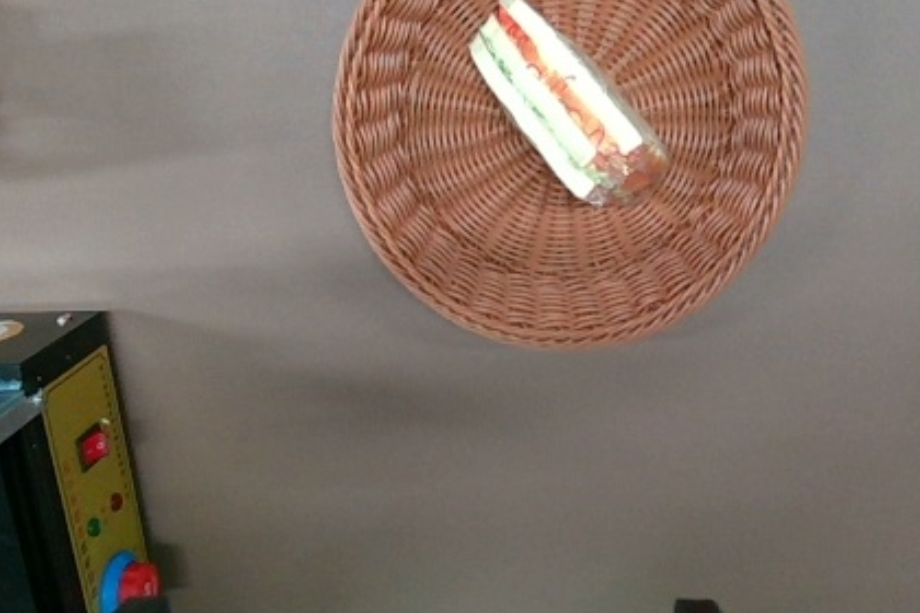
[request] How much left-right adjustment before the fingers are lined up with the sandwich at pixel (x=568, y=97)?
[reply] 5.7cm to the right
